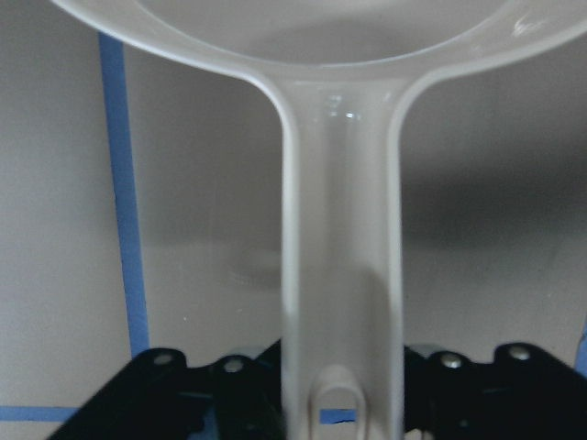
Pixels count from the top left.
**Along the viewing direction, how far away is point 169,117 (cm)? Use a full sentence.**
The camera is separated from point 169,117 by 19.0cm.

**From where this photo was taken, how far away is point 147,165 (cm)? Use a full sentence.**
The range from the camera to point 147,165 is 19.6cm.

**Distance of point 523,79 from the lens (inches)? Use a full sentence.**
Point 523,79 has a depth from the camera of 7.5in.

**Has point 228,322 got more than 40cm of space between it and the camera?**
no

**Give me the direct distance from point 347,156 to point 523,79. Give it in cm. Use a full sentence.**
The straight-line distance between point 347,156 and point 523,79 is 10.1cm.

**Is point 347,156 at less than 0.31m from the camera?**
yes

